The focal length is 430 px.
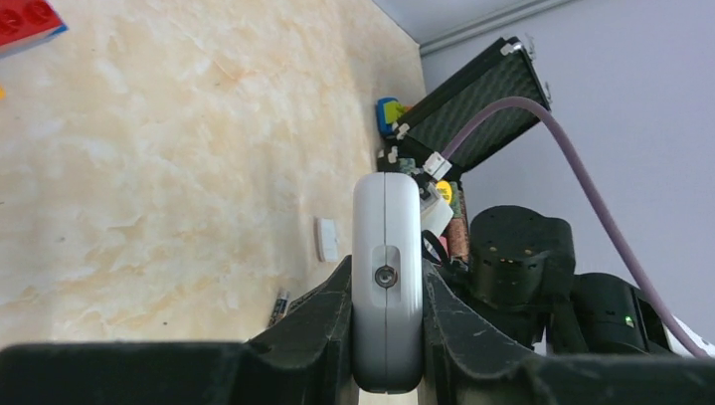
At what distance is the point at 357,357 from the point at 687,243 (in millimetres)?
806

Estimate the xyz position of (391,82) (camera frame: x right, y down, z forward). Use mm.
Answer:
(59, -207, 743)

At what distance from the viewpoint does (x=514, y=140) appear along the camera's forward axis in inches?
33.35

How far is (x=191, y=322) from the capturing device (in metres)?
0.33

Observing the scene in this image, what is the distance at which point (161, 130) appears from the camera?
339 mm

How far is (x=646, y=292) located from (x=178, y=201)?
37.2cm

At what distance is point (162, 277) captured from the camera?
0.32 meters

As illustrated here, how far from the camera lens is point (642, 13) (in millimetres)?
748

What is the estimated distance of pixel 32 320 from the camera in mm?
245

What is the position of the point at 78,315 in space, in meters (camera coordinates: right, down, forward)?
(-0.166, 0.068, 0.264)

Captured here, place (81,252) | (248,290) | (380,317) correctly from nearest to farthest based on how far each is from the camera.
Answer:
1. (380,317)
2. (81,252)
3. (248,290)

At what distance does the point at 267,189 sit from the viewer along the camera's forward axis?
1.397 ft

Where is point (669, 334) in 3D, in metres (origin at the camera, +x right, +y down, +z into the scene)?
(0.238, 0.101, 0.306)

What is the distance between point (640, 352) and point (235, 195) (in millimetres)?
338

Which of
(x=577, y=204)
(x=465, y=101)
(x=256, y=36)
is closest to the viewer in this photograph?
(x=256, y=36)

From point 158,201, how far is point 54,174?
0.07 m

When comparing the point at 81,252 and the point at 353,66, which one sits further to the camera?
the point at 353,66

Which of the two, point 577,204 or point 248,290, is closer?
point 248,290

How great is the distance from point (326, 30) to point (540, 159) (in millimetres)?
483

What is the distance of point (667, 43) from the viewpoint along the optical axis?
724 mm

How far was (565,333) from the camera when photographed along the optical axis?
0.935ft

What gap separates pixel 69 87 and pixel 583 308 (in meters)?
0.38

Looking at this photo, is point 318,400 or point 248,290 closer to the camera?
point 318,400
